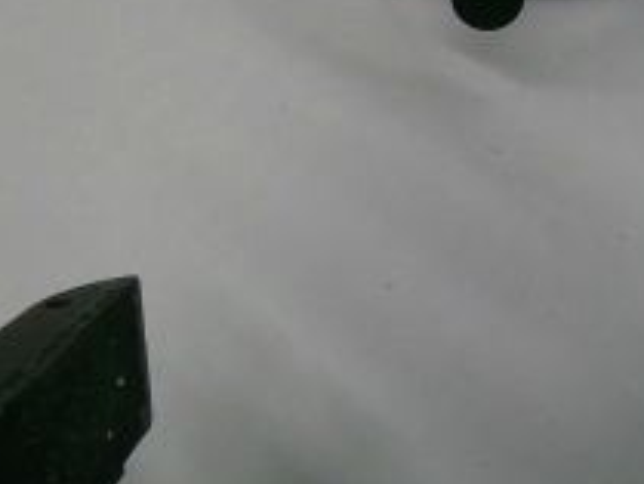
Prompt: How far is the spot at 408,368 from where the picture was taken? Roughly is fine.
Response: 12 cm.

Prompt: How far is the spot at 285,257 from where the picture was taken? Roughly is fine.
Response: 14 cm.

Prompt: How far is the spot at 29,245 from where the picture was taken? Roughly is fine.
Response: 15 cm.

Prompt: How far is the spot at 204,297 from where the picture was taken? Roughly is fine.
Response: 14 cm.

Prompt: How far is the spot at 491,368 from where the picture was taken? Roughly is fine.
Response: 12 cm.

